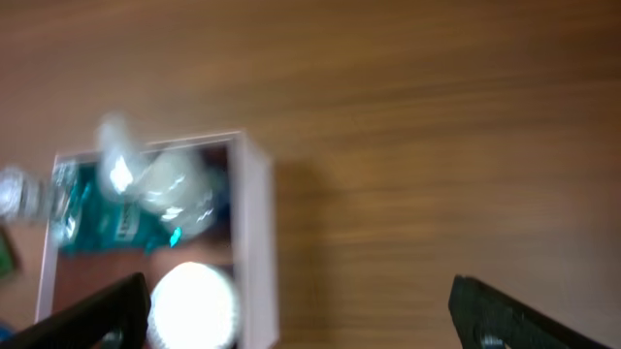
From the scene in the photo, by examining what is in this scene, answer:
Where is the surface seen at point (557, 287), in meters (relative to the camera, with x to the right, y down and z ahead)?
(0.229, 0.105, 0.286)

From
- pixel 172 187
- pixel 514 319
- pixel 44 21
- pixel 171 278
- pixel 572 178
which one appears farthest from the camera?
pixel 44 21

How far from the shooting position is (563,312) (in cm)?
28.1

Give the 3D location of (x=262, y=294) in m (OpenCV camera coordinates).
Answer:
(-0.043, 0.115, 0.298)

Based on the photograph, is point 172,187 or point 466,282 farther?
point 172,187

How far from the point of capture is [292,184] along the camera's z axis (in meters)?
0.352

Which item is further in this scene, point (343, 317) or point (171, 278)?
point (343, 317)

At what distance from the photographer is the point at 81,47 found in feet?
1.487

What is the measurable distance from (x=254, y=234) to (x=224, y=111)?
0.555 feet

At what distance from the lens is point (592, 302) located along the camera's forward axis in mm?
279

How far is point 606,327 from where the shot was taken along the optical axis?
274 mm

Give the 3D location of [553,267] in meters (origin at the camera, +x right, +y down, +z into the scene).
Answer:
(0.229, 0.087, 0.290)

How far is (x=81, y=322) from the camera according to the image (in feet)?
0.213

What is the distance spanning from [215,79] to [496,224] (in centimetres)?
35.9

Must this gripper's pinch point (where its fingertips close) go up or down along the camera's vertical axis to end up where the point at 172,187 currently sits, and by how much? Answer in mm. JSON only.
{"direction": "up", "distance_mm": 24}

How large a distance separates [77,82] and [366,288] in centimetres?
47.1

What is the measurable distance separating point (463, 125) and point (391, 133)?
0.075 m

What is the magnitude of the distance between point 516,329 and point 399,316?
0.262 m

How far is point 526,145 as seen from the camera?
0.318 m

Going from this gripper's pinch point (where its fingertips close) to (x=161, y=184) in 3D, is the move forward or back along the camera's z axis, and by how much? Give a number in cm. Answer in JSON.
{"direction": "forward", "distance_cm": 13.6}

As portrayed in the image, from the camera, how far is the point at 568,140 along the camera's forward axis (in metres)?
0.312

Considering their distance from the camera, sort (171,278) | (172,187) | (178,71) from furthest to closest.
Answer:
1. (178,71)
2. (171,278)
3. (172,187)

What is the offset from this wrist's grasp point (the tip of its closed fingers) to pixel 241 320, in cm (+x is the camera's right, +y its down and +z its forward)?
(-5.2, 8.1, 15.2)

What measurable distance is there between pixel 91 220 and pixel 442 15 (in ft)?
1.359

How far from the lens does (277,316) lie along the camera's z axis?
1.062 feet

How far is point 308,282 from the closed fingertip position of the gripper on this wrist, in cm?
24.4

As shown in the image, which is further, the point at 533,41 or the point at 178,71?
the point at 178,71
